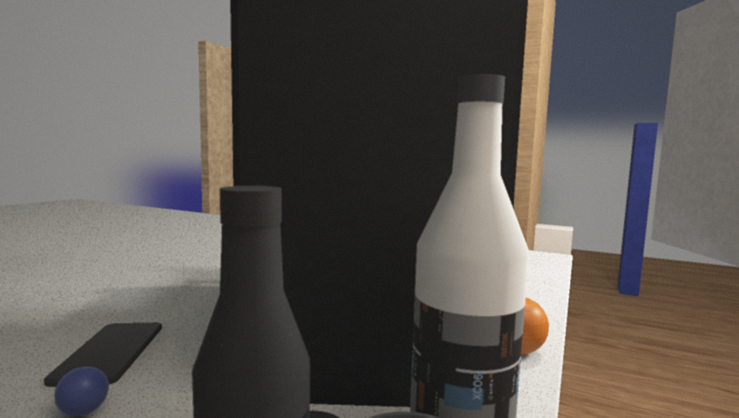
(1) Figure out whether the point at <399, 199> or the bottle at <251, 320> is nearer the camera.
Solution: the bottle at <251, 320>
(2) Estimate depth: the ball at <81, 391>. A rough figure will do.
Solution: approx. 16 in
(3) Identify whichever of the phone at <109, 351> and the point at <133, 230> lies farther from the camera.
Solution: the point at <133, 230>
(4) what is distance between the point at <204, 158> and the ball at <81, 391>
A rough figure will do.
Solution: approx. 78 in
